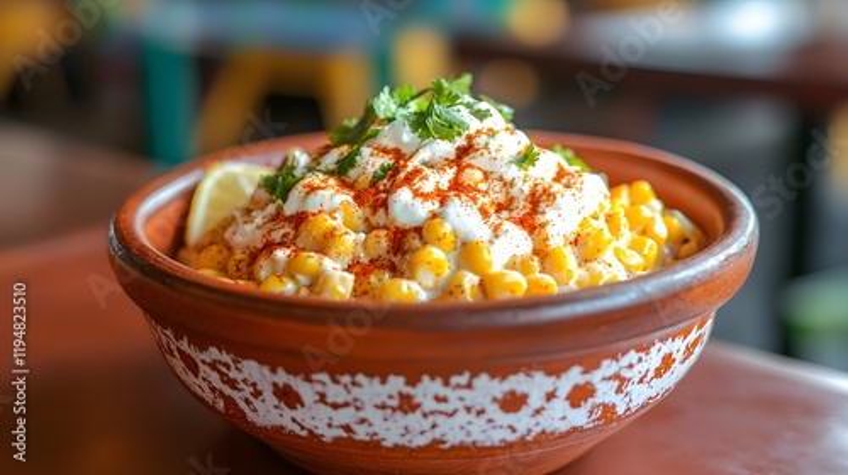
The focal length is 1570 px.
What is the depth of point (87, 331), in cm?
51.7
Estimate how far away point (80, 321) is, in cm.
52.6
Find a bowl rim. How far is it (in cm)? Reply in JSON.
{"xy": [435, 314], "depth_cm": 37.3}
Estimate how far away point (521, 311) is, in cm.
37.4
